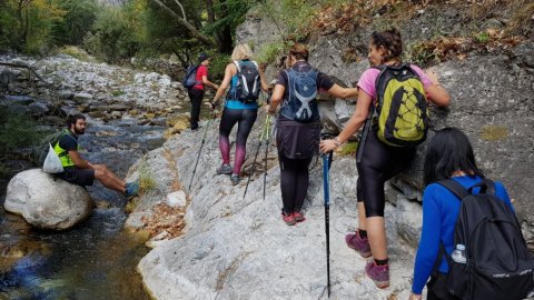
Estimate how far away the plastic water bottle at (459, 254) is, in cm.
251.4
